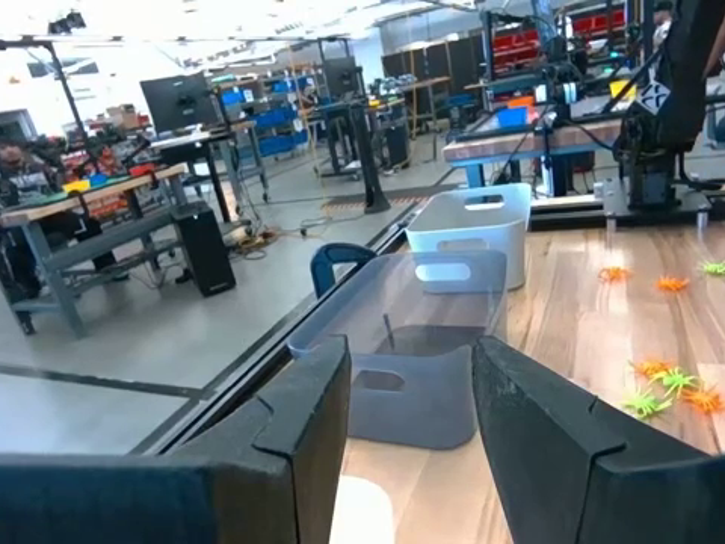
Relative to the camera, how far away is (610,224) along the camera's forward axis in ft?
2.187

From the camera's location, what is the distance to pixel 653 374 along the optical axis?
0.373 m

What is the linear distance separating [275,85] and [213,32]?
29.21 inches

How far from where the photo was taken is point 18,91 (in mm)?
3613

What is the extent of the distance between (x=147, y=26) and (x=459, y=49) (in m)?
3.021

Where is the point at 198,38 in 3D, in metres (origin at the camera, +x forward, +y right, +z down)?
(4.693, -1.565, -2.229)

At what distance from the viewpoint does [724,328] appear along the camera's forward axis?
0.408 meters

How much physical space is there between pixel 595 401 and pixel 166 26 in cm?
537.9

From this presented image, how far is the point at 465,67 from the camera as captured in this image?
200.65 inches

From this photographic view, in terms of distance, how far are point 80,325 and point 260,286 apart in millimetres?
1164

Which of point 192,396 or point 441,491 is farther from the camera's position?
point 192,396

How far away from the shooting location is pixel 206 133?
3.609 metres

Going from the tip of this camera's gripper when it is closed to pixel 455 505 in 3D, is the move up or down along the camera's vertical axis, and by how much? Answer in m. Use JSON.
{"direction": "down", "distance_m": 0.124}

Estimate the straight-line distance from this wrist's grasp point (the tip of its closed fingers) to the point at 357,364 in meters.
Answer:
0.232

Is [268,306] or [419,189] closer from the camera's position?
[268,306]

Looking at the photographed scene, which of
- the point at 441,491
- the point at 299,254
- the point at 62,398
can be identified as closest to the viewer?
the point at 441,491

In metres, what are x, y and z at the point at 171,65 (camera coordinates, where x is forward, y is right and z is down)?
(4.711, -1.831, -1.975)

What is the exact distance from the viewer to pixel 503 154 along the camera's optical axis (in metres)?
1.689

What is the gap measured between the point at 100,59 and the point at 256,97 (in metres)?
1.418

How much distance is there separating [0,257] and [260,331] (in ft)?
6.267

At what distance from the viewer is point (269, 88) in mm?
5081

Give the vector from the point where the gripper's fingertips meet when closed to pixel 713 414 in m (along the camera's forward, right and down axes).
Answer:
(0.212, 0.224, 0.076)

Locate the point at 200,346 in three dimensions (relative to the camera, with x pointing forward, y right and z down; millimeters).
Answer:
(2682, -887, 409)

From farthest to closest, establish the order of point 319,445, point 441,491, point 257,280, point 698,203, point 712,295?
point 257,280
point 698,203
point 712,295
point 441,491
point 319,445

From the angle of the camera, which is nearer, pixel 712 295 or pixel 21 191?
pixel 712 295

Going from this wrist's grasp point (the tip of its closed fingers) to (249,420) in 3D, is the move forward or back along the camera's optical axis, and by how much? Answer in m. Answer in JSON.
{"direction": "back", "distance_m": 0.043}

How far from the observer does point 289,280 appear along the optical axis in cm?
340.2
